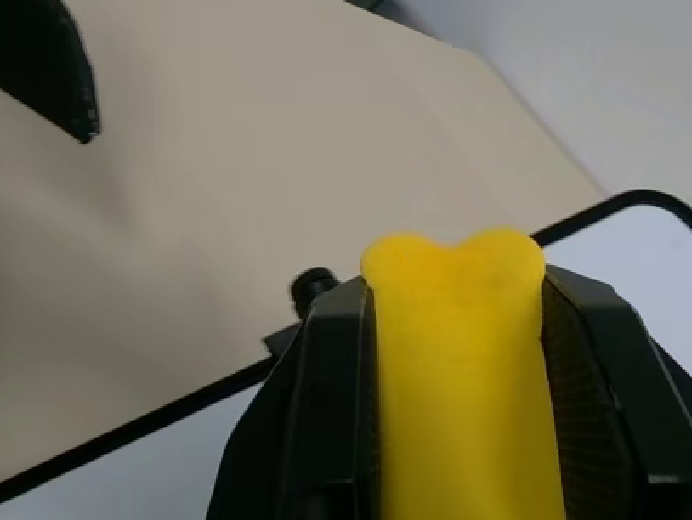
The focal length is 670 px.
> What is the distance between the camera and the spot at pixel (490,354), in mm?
approx. 92 mm
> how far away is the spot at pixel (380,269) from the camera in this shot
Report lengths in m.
approx. 0.10 m
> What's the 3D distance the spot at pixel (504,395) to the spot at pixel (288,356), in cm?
approx. 3 cm
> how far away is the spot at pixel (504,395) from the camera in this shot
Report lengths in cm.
approx. 9 cm
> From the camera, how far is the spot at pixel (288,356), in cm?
approx. 8 cm
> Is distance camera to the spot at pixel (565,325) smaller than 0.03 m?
nope
